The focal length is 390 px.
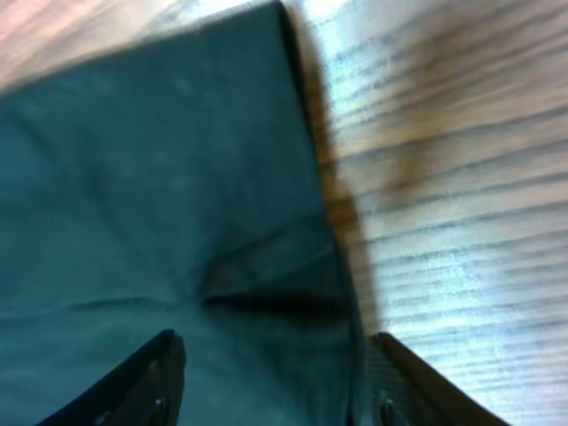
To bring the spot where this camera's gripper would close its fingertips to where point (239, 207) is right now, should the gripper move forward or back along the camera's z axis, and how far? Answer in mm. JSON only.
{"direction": "forward", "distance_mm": 28}

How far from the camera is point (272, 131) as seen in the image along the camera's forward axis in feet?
0.365

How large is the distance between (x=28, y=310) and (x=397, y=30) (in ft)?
0.568

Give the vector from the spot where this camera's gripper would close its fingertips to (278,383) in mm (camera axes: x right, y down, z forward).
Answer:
(1, 33, 55)

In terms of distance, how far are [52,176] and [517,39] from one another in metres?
0.145

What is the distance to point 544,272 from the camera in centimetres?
11.4

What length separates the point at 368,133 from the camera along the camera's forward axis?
0.107 metres

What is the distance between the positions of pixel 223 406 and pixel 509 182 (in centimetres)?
13.8

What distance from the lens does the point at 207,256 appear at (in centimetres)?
13.3

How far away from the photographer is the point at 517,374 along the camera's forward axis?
0.433 feet

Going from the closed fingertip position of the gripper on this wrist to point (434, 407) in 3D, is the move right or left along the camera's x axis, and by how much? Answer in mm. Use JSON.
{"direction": "right", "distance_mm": 26}

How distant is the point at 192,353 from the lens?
15.2 cm

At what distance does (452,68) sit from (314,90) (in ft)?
0.114

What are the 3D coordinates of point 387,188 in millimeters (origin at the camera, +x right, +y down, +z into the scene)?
(30, -7, 112)

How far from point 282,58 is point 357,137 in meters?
0.030

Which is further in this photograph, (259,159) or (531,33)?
(259,159)

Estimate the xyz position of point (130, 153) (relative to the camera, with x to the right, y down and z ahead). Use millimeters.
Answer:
(-50, -19, 123)

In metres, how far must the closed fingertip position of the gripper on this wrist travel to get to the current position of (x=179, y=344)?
0.024

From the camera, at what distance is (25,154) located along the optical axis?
0.131 m

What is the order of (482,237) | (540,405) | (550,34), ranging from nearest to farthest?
(550,34)
(482,237)
(540,405)

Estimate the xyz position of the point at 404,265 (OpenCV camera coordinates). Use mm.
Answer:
(38, 17, 122)

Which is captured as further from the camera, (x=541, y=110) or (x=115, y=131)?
(x=115, y=131)

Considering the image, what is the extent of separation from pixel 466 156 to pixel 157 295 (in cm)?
11.5

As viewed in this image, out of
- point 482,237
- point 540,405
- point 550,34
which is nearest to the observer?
point 550,34

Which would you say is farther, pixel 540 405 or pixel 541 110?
pixel 540 405

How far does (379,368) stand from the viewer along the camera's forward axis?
3.43 inches

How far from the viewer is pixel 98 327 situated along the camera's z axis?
0.510 feet
